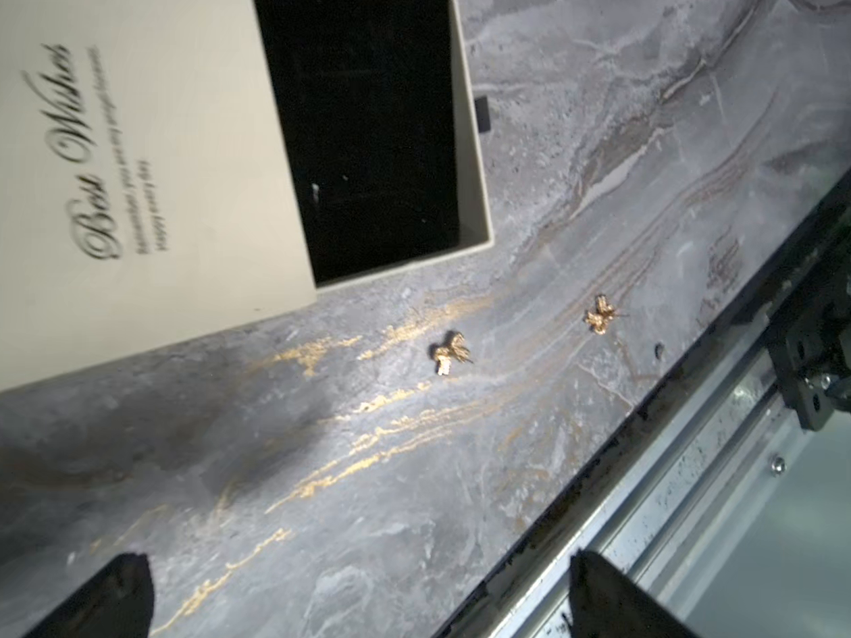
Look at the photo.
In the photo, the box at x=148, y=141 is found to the left of the gripper.
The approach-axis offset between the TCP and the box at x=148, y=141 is 0.04 m.
